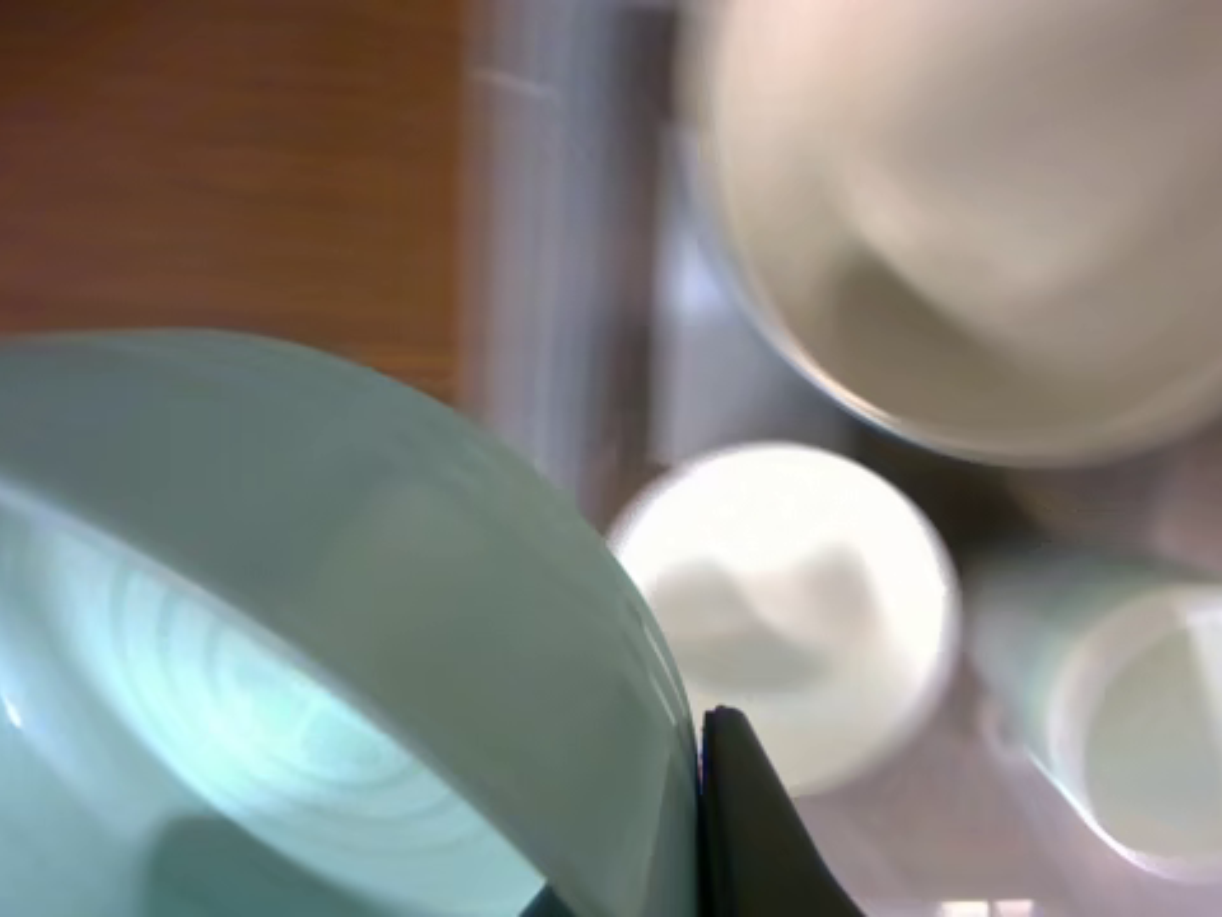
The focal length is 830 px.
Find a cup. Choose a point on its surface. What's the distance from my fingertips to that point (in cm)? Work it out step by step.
Where the fingertips would meet: pixel (691, 754), depth ≈ 9.5 cm
Cup: pixel (1174, 701), depth ≈ 22.0 cm
Forward = object depth - fingertip depth = 22.0 - 9.5 = 12.5 cm
Right of the fingertips ≈ 12.8 cm
Down from the fingertips ≈ 3.1 cm
Distance = √(forward² + right² + down²) = √(12.5² + 12.8² + 3.1²) = 18.2 cm
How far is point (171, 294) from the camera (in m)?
0.299
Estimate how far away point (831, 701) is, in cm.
33.9
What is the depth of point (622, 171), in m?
0.302
